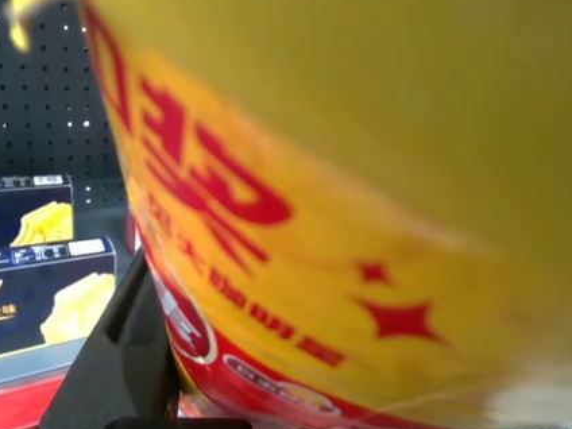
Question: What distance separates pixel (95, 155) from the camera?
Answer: ~586 millimeters

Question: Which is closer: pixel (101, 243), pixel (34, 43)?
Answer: pixel (101, 243)

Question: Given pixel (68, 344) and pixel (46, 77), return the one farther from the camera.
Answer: pixel (46, 77)

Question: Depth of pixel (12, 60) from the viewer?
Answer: ~481 millimeters

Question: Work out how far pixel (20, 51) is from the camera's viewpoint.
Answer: ~482 millimeters

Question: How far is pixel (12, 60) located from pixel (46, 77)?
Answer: ~39 millimeters

